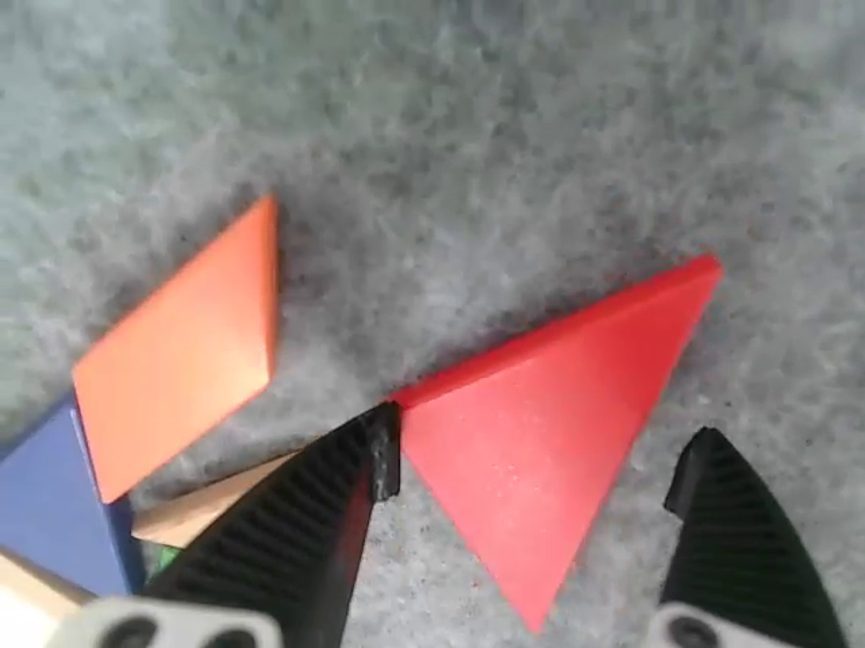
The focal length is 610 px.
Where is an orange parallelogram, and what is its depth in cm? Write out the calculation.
Position in the image: (191, 354)
Opposite edges: (145, 301), (238, 406)
Size in the image = sqrt((238 - 145)**2 + (406 - 301)**2) = 140 px
True size ~ 2.4 cm
Distance from the camera = focal length * true size / size in the image = 610 * 2.4 / 140 = 10.5 cm
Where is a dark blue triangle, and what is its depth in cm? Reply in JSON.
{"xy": [56, 523], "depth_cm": 13.7}
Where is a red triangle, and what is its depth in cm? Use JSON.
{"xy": [521, 432], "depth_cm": 11.9}
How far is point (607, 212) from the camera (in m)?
0.10
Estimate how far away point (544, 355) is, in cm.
11.0
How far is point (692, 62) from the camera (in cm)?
8.9
